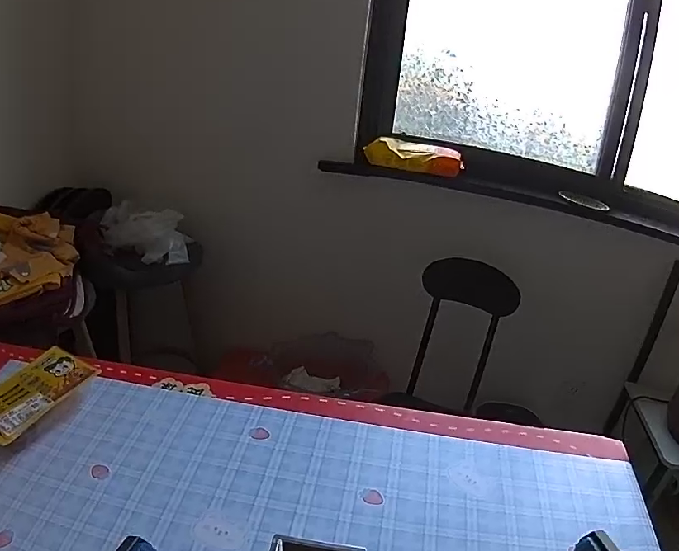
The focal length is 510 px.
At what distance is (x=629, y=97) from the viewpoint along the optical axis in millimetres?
1230

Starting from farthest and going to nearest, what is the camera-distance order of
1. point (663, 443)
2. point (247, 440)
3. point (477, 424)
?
point (663, 443)
point (477, 424)
point (247, 440)

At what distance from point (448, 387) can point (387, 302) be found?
1.065 ft

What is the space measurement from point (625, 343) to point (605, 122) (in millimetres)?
675

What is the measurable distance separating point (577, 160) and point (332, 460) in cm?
116.4

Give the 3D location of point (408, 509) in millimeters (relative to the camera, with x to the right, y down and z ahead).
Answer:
(83, 277, 557)

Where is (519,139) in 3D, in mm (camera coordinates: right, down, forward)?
(499, -406, 1355)

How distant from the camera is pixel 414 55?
4.270 feet

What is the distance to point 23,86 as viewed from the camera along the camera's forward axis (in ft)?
3.598

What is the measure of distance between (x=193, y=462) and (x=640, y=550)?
0.598 metres

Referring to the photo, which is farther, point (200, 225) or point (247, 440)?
point (200, 225)

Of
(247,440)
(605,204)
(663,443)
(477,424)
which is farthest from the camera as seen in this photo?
(605,204)

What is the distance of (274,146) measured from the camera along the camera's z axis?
1.328 meters

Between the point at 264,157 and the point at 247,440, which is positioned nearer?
the point at 247,440

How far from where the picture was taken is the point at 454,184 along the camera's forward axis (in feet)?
4.181

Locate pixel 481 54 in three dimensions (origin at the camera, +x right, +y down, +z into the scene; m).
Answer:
(0.371, -0.626, 1.274)

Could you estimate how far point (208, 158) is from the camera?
1.359 metres

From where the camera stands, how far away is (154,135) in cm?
134.8

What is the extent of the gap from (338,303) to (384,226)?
264 mm

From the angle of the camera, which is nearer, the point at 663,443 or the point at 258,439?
the point at 258,439

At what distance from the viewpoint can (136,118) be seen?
133.4 cm

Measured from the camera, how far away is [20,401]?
610 mm

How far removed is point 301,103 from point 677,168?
1119mm
